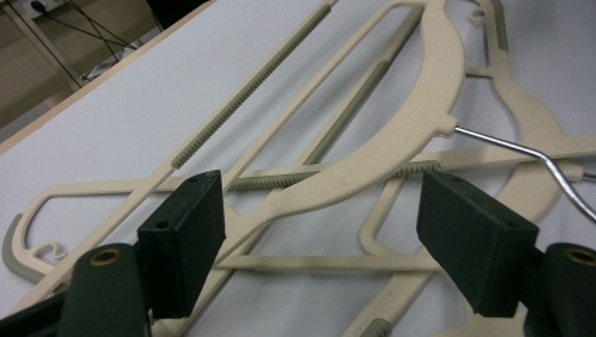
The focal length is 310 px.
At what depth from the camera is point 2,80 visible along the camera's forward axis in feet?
3.905

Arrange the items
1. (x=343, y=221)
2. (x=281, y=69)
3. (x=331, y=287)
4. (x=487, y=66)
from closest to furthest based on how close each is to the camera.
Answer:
(x=331, y=287)
(x=343, y=221)
(x=487, y=66)
(x=281, y=69)

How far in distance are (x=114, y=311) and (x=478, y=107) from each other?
21.0 centimetres

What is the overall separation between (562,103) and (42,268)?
0.322m

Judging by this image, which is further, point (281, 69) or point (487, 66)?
point (281, 69)

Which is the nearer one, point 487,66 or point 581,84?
point 581,84

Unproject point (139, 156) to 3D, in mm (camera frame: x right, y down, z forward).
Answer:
(-125, -10, 240)

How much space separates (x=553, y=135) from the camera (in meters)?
0.160

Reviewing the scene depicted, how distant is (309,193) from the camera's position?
128 millimetres

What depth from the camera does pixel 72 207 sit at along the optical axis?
21.8cm

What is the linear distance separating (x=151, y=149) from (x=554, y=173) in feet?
0.852

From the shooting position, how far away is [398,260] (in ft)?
0.440

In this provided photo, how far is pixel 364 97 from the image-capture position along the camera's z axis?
0.224 meters

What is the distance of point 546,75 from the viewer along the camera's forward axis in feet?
0.640

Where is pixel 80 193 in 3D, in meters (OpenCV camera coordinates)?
(-0.161, 0.018, 0.224)

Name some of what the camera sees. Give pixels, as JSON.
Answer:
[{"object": "wire hook", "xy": [519, 150]}]

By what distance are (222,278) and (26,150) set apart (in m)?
0.276

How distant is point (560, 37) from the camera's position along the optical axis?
8.58 inches
